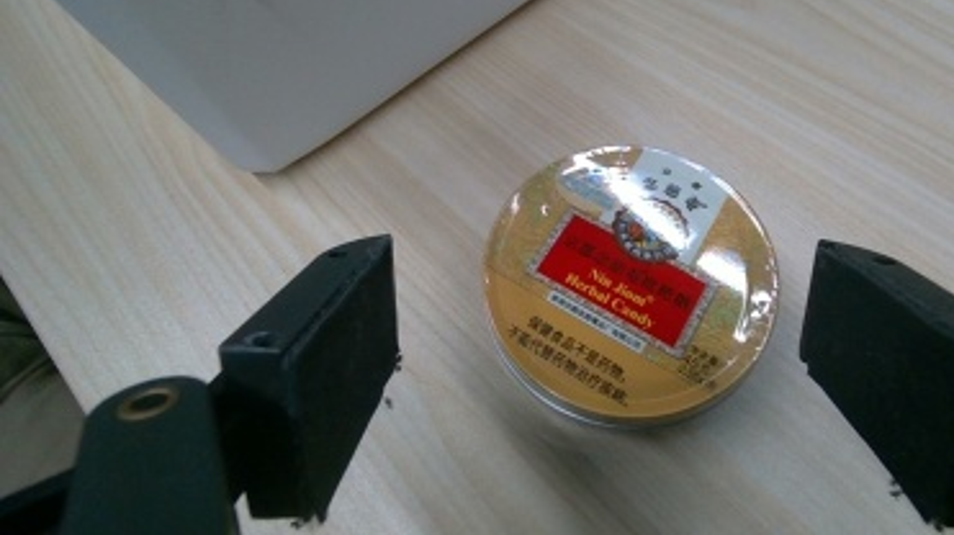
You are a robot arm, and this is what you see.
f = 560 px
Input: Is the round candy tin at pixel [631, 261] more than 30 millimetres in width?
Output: yes
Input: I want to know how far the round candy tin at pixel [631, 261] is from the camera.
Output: 132 millimetres
